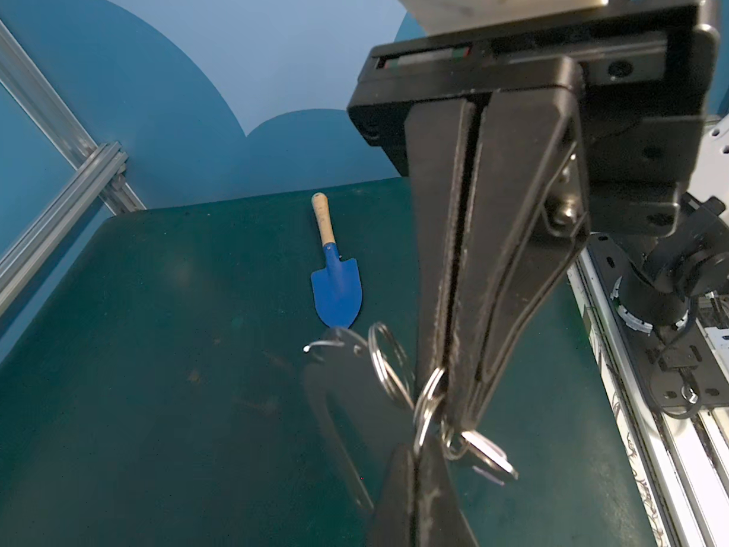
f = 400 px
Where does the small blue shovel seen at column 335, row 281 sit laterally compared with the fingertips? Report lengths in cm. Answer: 8.9 left
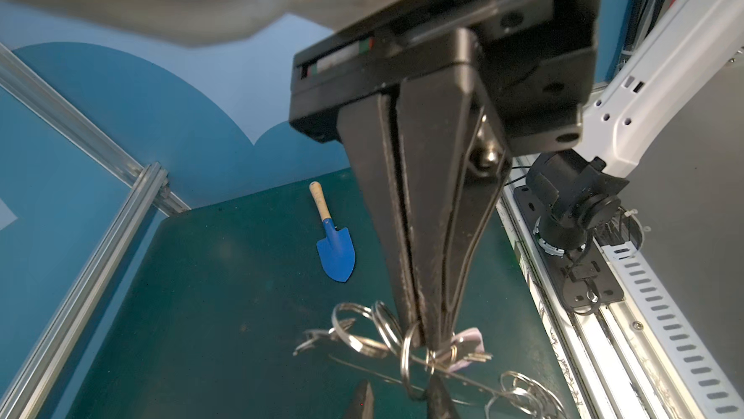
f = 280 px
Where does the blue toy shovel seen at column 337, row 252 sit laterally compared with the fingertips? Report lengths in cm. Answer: 9.5 left
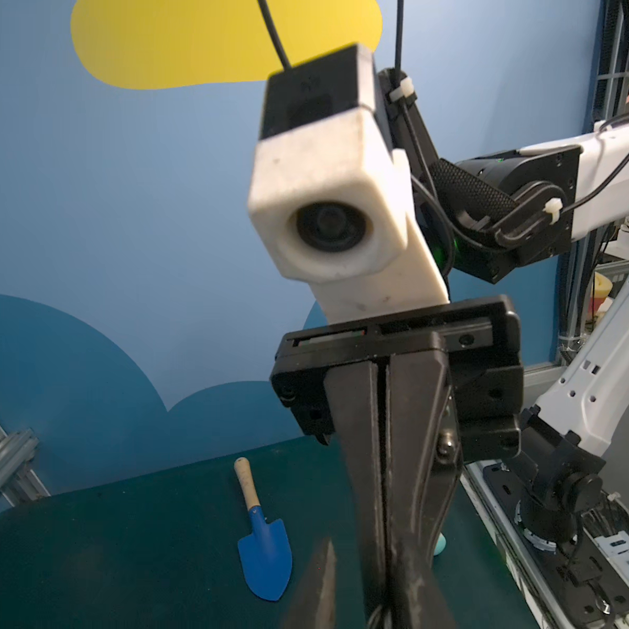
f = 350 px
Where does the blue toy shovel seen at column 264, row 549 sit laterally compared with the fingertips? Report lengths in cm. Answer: 12.0 left
